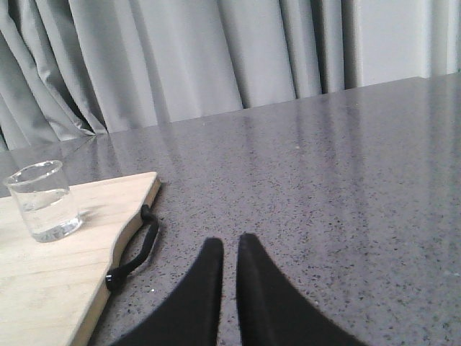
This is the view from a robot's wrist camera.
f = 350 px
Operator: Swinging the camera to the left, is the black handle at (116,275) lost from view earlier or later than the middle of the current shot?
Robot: later
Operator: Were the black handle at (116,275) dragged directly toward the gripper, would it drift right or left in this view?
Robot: right
